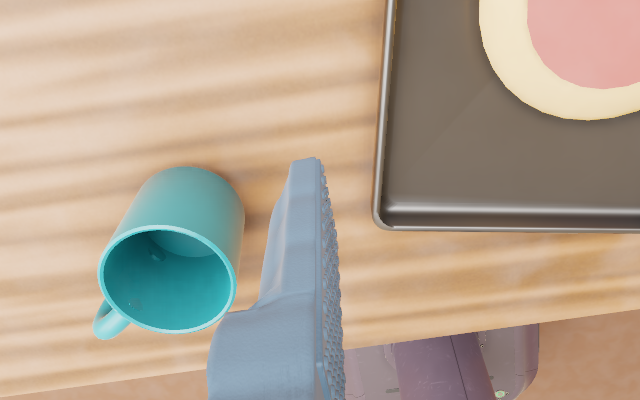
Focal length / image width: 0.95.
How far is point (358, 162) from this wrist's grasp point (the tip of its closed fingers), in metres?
0.10

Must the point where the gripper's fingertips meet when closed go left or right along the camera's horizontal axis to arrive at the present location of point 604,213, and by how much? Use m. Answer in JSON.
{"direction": "right", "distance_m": 0.142}

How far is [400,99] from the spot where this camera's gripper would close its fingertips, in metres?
0.10

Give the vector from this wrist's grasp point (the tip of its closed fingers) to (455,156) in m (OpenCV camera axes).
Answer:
(0.062, -0.022, 0.093)

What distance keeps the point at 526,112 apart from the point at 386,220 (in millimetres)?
84

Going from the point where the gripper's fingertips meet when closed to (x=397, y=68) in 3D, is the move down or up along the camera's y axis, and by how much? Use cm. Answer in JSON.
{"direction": "up", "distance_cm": 6.0}

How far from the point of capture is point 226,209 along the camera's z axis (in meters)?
0.28

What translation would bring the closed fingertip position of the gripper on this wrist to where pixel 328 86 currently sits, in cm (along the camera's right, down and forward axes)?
(0.0, -5.3, 7.8)

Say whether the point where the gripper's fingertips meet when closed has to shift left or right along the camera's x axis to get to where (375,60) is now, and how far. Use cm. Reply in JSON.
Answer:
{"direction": "right", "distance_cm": 2.1}

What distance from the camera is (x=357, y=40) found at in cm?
27.1

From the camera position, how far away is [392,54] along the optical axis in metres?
0.26

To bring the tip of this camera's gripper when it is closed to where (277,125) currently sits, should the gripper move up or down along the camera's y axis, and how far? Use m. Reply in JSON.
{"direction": "up", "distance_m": 0.036}

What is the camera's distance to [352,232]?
1.062 feet

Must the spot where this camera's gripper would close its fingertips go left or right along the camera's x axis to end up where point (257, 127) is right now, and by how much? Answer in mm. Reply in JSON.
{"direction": "left", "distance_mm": 34}

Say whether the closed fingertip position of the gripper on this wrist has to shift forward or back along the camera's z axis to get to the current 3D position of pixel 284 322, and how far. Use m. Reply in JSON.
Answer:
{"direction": "back", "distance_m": 0.078}

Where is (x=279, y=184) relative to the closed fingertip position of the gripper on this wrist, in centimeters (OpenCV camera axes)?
(-2.4, -0.8, 10.5)

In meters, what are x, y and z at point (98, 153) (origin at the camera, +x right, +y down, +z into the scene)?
(-0.109, -0.023, 0.299)

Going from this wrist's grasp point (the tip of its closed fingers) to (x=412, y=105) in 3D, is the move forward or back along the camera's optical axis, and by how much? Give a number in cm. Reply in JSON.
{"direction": "forward", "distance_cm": 7.9}

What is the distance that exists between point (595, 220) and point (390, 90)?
5.00 inches

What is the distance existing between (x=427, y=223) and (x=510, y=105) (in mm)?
69
